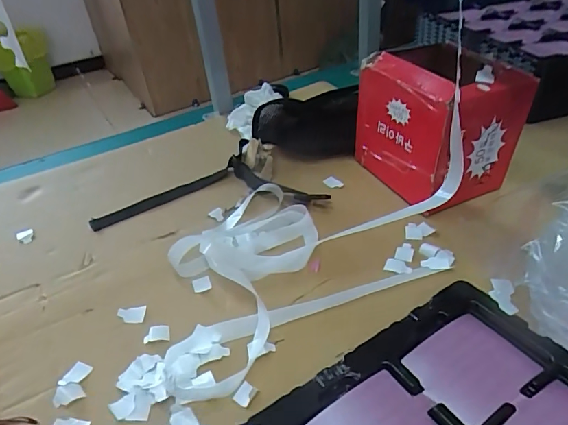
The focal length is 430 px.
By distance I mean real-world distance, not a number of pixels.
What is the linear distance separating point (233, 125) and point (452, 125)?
39.2 cm

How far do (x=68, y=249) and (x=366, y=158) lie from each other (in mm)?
385

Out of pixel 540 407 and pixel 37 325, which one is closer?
pixel 540 407

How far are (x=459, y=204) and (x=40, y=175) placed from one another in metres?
0.580

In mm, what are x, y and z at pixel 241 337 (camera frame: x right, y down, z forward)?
(-40, 116, 399)

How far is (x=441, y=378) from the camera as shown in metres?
0.335

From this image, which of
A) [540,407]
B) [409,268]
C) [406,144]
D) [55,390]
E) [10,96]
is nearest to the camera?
[540,407]

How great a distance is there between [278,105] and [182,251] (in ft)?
1.038

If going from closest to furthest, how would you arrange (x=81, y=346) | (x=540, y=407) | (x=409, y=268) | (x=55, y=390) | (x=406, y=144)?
(x=540, y=407)
(x=55, y=390)
(x=81, y=346)
(x=409, y=268)
(x=406, y=144)

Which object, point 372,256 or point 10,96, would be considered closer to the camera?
point 372,256

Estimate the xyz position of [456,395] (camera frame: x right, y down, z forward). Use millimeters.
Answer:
(128, 137, 322)

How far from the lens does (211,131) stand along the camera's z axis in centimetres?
70.8

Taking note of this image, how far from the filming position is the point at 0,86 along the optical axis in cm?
230.9

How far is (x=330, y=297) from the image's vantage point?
42.8 centimetres

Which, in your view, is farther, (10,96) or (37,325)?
(10,96)

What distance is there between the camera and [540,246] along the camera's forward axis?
1.264 feet

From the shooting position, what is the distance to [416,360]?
0.350 m

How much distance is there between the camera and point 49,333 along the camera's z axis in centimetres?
41.4

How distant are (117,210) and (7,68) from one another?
1.964m

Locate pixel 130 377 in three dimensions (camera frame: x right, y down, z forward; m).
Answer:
(-0.131, 0.141, 0.370)

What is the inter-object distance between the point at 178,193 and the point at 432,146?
1.107 ft

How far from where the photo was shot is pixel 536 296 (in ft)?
1.171

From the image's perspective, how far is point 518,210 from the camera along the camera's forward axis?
45.8 centimetres
